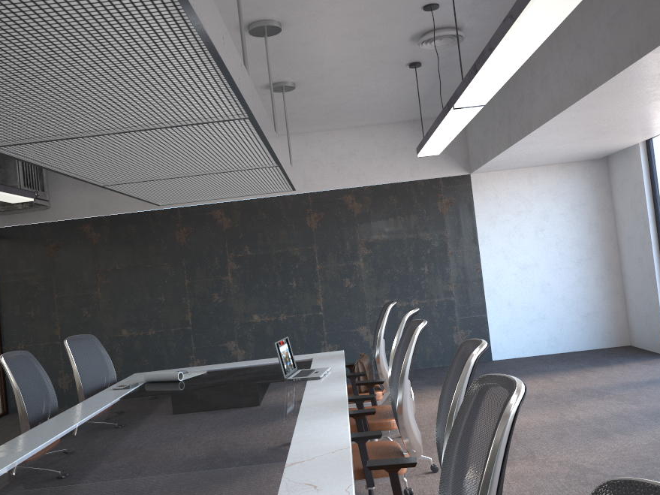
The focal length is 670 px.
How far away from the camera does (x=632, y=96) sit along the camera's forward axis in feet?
16.6

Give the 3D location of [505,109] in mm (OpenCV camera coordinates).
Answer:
(1841, -1448, 6976)

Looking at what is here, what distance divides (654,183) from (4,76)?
7.54m

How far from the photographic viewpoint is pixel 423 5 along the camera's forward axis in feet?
16.1

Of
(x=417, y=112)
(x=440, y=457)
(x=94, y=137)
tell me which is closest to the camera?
(x=440, y=457)

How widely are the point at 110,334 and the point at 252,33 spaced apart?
5501 mm

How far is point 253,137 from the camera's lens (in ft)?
12.8

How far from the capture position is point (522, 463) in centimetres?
465

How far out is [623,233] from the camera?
8.79 metres

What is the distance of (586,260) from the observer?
901 cm

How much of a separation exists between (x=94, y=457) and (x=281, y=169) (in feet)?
8.58

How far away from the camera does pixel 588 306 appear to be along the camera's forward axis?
900cm

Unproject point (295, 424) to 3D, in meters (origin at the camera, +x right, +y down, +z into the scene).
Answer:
(-0.17, 0.89, 3.35)

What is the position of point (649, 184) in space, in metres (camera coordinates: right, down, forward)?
(3.86, -0.76, 8.05)

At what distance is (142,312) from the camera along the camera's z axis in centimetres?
906

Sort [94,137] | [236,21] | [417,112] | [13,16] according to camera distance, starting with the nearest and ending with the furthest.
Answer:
[13,16], [94,137], [236,21], [417,112]

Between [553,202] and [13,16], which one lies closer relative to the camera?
[13,16]

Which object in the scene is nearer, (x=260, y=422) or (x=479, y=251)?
(x=260, y=422)

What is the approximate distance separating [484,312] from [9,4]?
7.95 meters

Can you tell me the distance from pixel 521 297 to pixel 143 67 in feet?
24.5

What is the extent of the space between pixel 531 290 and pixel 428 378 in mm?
2007

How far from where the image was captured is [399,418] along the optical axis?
3.47 m

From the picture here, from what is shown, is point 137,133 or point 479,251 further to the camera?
point 479,251
